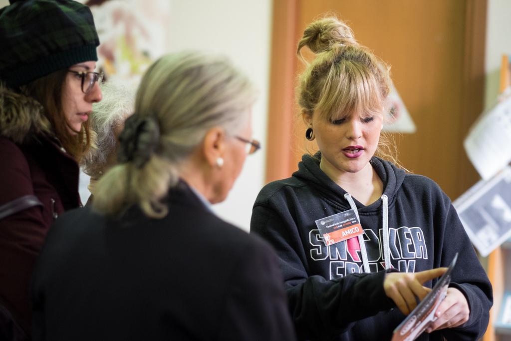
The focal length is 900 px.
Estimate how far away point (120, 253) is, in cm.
132.3
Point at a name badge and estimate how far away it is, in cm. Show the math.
Pixel: (339, 227)
Edges: (319, 231), (360, 222)
Span in pixels = sqrt((360 - 319)^2 + (231 - 222)^2) = 42 px
Actual span: about 7.9 cm
Depth = focal length * actual span / span in pixels = 900 * 7.9 / 42 = 169.3 cm
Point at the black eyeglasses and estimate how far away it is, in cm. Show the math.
Pixel: (88, 79)
Edges: (68, 71), (102, 80)
Span in pixels = sqrt((102 - 68)^2 + (80 - 71)^2) = 35 px
Actual span: about 6.5 cm
Depth = focal length * actual span / span in pixels = 900 * 6.5 / 35 = 167.1 cm
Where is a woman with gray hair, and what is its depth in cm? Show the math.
Pixel: (107, 130)
Edges: (87, 203), (120, 83)
Span in pixels = sqrt((120 - 87)^2 + (203 - 83)^2) = 124 px
Actual span: about 27.3 cm
Depth = focal length * actual span / span in pixels = 900 * 27.3 / 124 = 198.1 cm
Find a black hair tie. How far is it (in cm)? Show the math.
Pixel: (138, 140)
Edges: (129, 162), (147, 115)
Span in pixels = sqrt((147 - 129)^2 + (162 - 115)^2) = 50 px
Actual span: about 7.5 cm
Depth = focal length * actual span / span in pixels = 900 * 7.5 / 50 = 135.0 cm
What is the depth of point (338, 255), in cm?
170.0
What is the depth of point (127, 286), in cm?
130.6
